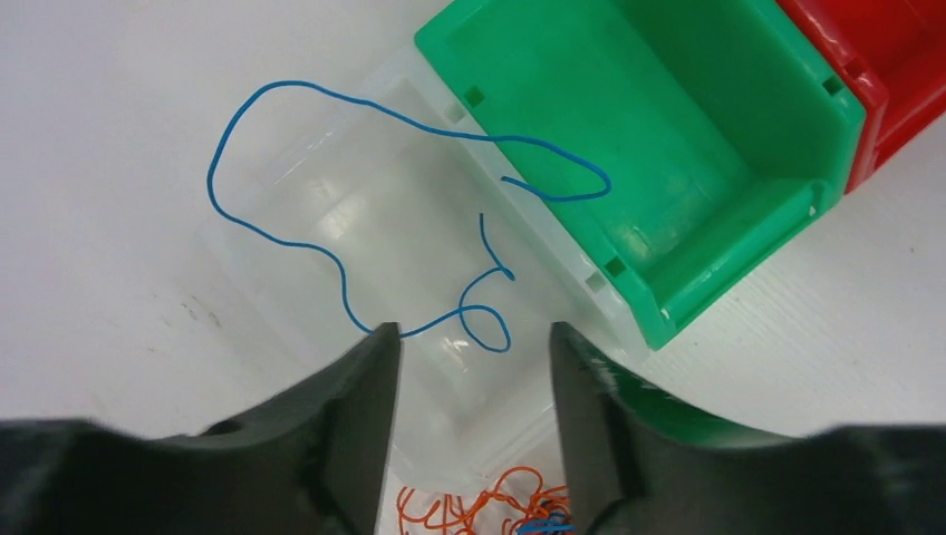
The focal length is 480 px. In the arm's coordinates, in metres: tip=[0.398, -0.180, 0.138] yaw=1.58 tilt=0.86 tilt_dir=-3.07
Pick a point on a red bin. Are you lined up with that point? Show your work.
Red bin: at (878, 38)
Spot straight below the gripper: (491, 297)
Offset right in the picture ~ 0.211 m
Offset up in the picture ~ 0.141 m
Picture right, in the arm's axes = (cos(yaw), sin(yaw)) = (cos(1.58), sin(1.58)) = (-0.009, 1.000)
Picture up, in the arm's axes = (-sin(yaw), cos(yaw)) = (-1.000, -0.009)
Move = offset right * picture right + offset up * picture up = 0.211 * (-0.009, 1.000) + 0.141 * (-1.000, -0.009) = (-0.143, 0.210) m
Goal = tip + move = (0.398, -0.180) + (-0.143, 0.210) = (0.255, 0.030) m
Distance to move = sqrt((-0.143)**2 + 0.210**2) = 0.254 m
Lined up (within 0.02 m)? 0.254 >= 0.02, so no
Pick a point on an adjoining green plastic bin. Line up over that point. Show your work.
Adjoining green plastic bin: at (684, 89)
Spot straight below the gripper: (491, 297)
Offset right in the picture ~ 0.106 m
Offset up in the picture ~ 0.114 m
Picture right, in the arm's axes = (cos(yaw), sin(yaw)) = (cos(1.58), sin(1.58)) = (-0.009, 1.000)
Picture up, in the arm's axes = (-sin(yaw), cos(yaw)) = (-1.000, -0.009)
Move = offset right * picture right + offset up * picture up = 0.106 * (-0.009, 1.000) + 0.114 * (-1.000, -0.009) = (-0.115, 0.105) m
Goal = tip + move = (0.398, -0.180) + (-0.115, 0.105) = (0.283, -0.075) m
Distance to move = sqrt((-0.115)**2 + 0.105**2) = 0.156 m
Already lined up (within 0.02 m)? 0.156 >= 0.02, so no
